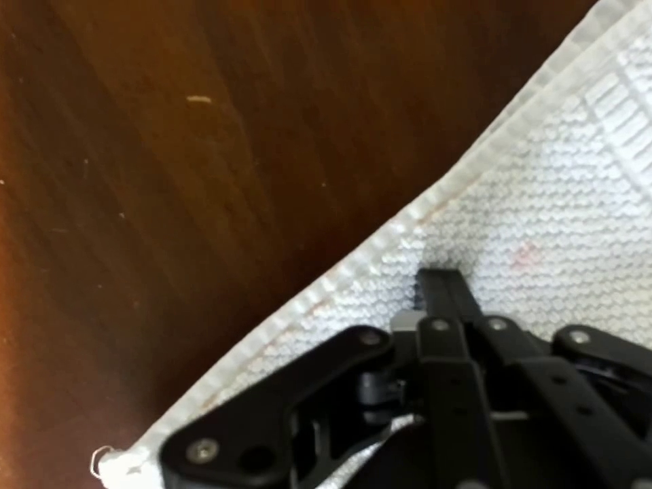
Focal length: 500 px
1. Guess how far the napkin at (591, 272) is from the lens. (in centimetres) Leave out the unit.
17.6
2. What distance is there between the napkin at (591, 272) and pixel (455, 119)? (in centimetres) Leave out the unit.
7.5
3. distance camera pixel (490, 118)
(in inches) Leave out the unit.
6.5
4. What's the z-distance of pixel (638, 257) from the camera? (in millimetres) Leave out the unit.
177
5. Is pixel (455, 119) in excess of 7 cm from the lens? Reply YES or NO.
YES.
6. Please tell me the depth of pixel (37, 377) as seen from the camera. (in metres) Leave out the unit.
0.165
